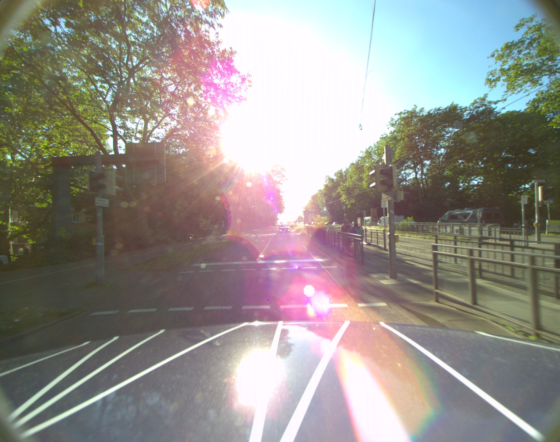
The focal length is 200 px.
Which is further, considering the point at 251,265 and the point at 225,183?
the point at 225,183

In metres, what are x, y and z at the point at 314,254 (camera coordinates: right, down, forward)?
(1.79, 1.66, 10.43)

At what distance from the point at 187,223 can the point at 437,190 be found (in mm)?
35814

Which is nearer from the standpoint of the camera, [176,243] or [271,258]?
[271,258]

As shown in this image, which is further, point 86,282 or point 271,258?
point 271,258

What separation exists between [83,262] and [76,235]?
1.27m

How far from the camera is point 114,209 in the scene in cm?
1403

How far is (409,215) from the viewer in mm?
37407

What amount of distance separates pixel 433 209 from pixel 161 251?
39.1m

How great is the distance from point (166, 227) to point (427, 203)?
4058 centimetres

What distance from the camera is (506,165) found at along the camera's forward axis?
32209 mm

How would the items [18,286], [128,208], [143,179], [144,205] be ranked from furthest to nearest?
[128,208], [144,205], [143,179], [18,286]

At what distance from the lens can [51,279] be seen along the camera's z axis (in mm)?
6274

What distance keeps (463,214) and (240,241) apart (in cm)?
2389

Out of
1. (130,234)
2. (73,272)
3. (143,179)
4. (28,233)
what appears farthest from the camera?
(28,233)

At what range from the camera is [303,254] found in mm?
10443

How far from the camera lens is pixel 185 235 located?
18983 millimetres

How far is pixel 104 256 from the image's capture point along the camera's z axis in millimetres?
10246

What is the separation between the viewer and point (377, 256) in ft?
30.3

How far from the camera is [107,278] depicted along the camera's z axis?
6.31 m

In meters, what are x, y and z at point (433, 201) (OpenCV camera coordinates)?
(27.50, -3.83, 35.54)

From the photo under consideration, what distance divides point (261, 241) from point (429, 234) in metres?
13.9

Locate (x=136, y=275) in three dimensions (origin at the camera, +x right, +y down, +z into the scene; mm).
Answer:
(-5041, 1821, 6864)
